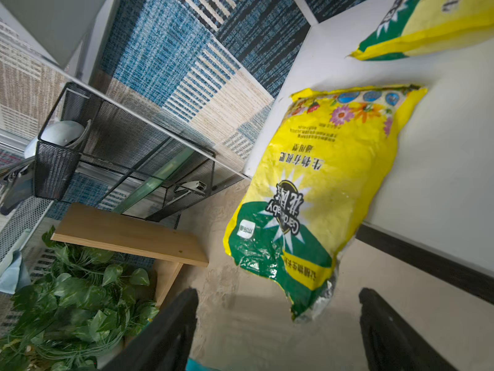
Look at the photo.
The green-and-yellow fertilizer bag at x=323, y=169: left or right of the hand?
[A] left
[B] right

B

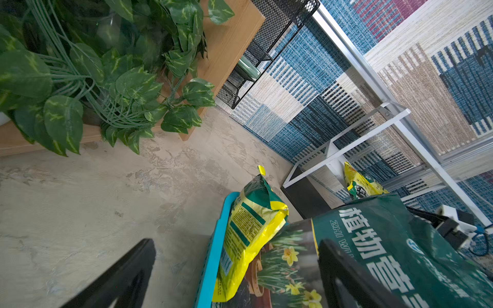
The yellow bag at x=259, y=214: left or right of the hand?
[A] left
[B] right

B

